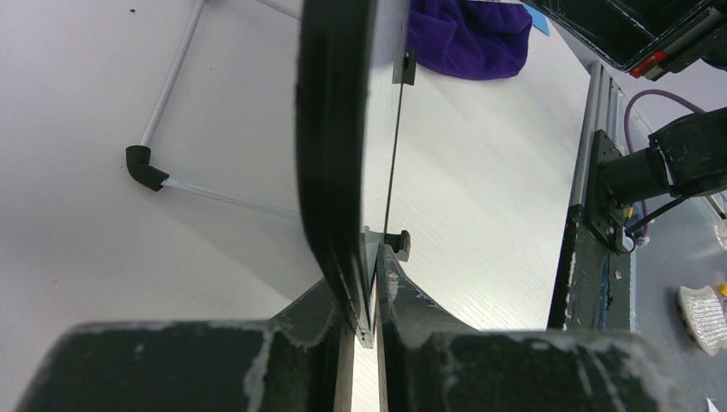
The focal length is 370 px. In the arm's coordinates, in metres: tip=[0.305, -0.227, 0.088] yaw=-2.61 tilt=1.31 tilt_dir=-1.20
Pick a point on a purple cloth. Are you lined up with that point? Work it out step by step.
Purple cloth: pixel (468, 34)
Going straight down, the gripper lands at: (290, 286)
Error right in the image ≈ 0.168 m
Error up in the image ≈ 0.275 m
Image right, in the arm's axes = (cos(yaw), sin(yaw)) = (cos(-2.61), sin(-2.61)) = (-0.862, -0.507)
Image up, in the arm's axes = (-sin(yaw), cos(yaw)) = (0.507, -0.862)
Move = error right × image right + error up × image up = 0.168 × (-0.862, -0.507) + 0.275 × (0.507, -0.862) = (-0.005, -0.322) m
New position = tip + move = (0.305, -0.227) + (-0.005, -0.322) = (0.300, -0.549) m
Length of the move = √((-0.005)² + (-0.322)²) = 0.322 m
Lined up (within 0.02 m)? 0.322 ≥ 0.02, so no
